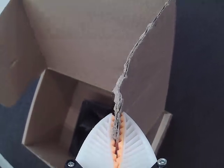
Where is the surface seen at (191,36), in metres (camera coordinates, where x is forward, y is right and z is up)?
(0.275, 0.122, 0.083)

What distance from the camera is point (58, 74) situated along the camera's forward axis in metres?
0.274

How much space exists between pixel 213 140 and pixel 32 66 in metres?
0.271

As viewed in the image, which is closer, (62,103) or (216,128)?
(216,128)

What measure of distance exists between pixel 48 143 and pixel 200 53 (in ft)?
0.930

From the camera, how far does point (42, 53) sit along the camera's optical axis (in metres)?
0.231

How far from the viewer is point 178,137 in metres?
0.260

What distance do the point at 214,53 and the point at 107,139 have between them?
229 millimetres

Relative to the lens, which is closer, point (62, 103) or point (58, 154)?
point (58, 154)

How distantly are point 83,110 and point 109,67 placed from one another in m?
0.107

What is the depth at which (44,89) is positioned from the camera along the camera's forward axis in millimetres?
255

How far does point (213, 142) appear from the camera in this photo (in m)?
0.239

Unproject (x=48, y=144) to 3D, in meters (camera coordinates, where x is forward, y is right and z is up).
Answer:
(0.288, -0.108, -0.092)

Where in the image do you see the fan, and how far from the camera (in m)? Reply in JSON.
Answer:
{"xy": [86, 122], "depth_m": 0.277}

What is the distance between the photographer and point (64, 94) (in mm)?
300

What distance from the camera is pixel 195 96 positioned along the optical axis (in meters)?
0.261

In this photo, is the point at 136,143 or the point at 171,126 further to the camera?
the point at 171,126

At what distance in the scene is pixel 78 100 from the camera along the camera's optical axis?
1.051ft
